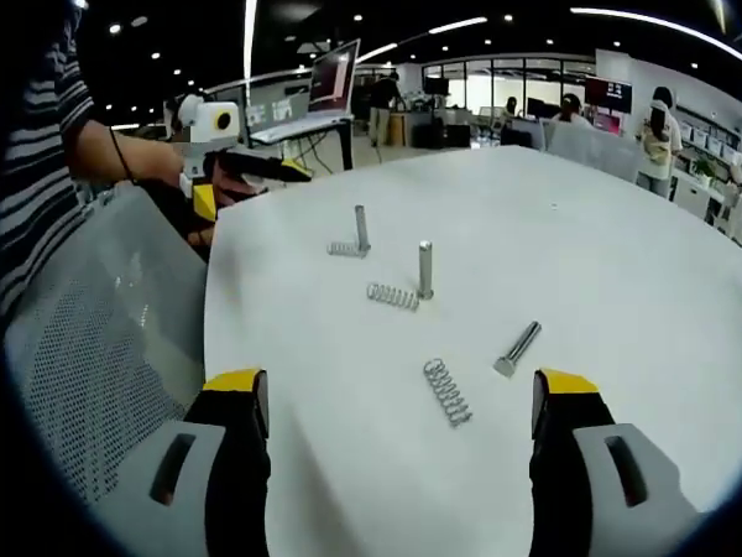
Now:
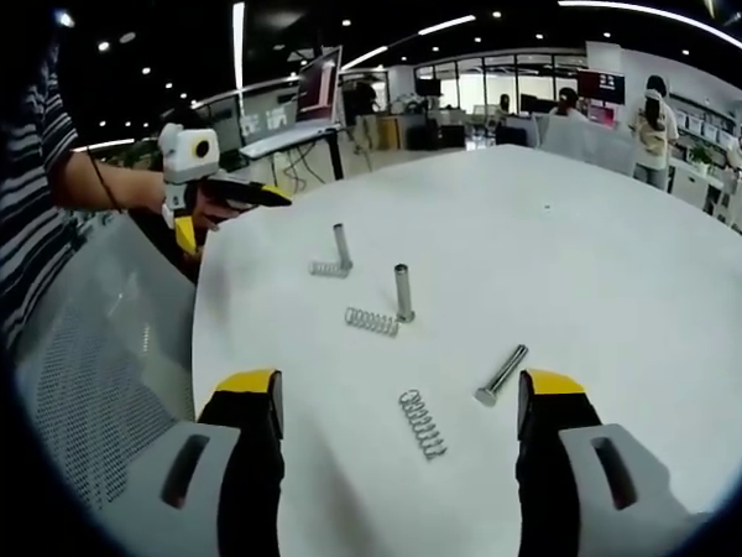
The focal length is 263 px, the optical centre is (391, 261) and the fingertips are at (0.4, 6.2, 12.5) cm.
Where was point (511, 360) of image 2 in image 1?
[526, 335]
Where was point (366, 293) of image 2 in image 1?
[385, 273]
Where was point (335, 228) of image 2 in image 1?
[357, 209]
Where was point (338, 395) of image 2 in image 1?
[361, 366]
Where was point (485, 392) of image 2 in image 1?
[505, 362]
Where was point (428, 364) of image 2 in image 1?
[449, 337]
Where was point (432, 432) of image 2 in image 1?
[457, 399]
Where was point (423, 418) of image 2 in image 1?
[448, 386]
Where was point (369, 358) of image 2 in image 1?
[391, 331]
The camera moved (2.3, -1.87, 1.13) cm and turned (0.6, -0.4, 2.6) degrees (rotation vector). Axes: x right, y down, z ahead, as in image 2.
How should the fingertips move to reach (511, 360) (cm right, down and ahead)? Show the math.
In image 1: (526, 335)
Lens distortion: too large to triangulate
Depth by eye ≈ 18.0 cm
Right of the camera ≈ 9.4 cm
Down from the camera ≈ 7.7 cm
Offset = (right, down, depth) - fingertips = (9.4, 7.7, 18.0) - (0.4, 6.2, 12.5) = (9.0, 1.5, 5.5) cm
Would the fingertips close on that exact spot? no
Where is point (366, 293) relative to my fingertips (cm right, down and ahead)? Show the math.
In image 1: (385, 273)
Lens distortion: small
With the camera's turn undone = (385, 273) rotated by (-0.6, 0.4, -2.6) degrees = (387, 276)
Parallax in x = 387 - 366 = 21 px
Pixels from centre = 387 - 391 = -4 px
Depth = (focal length · move right - pixels from centre · move ahead) / parallax = (263 · 2.3 - (-4) · 1.13) / 21 = (604.9 - (-4.52)) / 21 = 609.42 / 21 = 29.0 cm
Right of the camera = (x - centre x) · depth / focal length = (366 - 391) · 29.0 / 263 = -2.8 cm
Down from the camera = (y - centre y) · depth / focal length = (293 - 261) · 29.0 / 263 = 3.5 cm
Offset = (right, down, depth) - fingertips = (-2.8, 3.5, 29.0) - (0.4, 6.2, 12.5) = (-3.2, -2.7, 16.5) cm
Would the fingertips close on that exact spot? no
